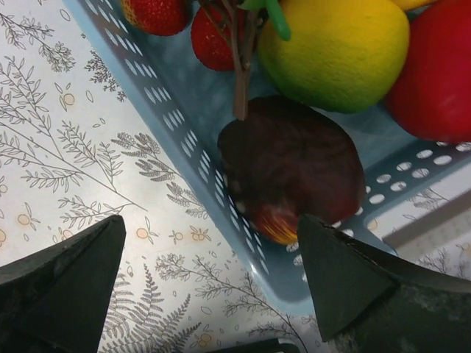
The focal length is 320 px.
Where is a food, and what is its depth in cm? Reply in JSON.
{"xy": [294, 174], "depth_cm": 15.9}
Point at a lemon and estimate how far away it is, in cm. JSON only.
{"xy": [333, 69], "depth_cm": 14.3}
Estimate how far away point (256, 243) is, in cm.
17.3
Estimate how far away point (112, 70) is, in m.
0.13
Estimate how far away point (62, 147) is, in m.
0.22
